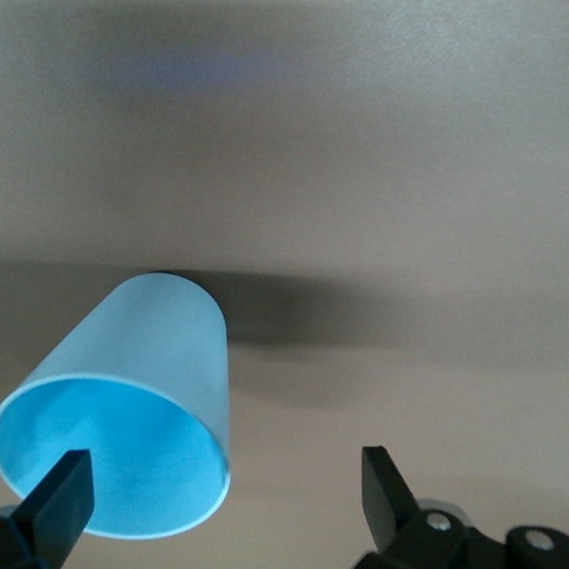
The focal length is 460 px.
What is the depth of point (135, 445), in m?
0.19
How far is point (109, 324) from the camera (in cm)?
15.6
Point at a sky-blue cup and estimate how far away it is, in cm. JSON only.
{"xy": [159, 435], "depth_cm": 19.3}
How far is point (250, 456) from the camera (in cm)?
25.7
